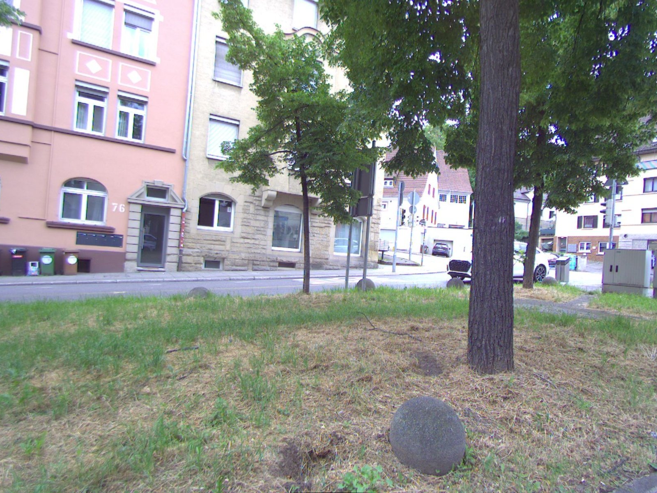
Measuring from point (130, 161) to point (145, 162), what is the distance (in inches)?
21.4

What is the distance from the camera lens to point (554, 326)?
18.9 feet

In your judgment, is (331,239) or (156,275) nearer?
(156,275)

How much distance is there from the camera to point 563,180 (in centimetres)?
1074

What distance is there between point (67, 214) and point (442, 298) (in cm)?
1434

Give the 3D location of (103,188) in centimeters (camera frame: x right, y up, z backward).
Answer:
(-865, 215, -1573)

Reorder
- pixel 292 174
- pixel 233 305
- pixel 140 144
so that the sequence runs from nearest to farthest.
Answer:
1. pixel 233 305
2. pixel 292 174
3. pixel 140 144

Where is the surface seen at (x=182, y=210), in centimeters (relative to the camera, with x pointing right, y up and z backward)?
(-604, 143, -1689)

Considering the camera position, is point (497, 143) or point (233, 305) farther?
point (233, 305)

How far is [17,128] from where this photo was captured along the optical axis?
46.1ft

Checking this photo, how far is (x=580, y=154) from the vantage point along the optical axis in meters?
9.87

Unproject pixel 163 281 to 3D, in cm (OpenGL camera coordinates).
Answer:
(-531, -109, -1307)

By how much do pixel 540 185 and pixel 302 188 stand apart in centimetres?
717

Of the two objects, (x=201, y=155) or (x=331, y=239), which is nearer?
(x=201, y=155)

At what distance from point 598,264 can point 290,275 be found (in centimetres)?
1081

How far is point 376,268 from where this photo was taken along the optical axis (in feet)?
64.3

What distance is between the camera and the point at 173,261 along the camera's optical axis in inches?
657

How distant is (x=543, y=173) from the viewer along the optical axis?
37.3 feet

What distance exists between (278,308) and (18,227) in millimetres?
12857

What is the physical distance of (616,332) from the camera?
5.73 m

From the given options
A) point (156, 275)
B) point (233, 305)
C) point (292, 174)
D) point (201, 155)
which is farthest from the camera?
point (201, 155)

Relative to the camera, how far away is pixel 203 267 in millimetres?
17316

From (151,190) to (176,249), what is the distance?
100 inches
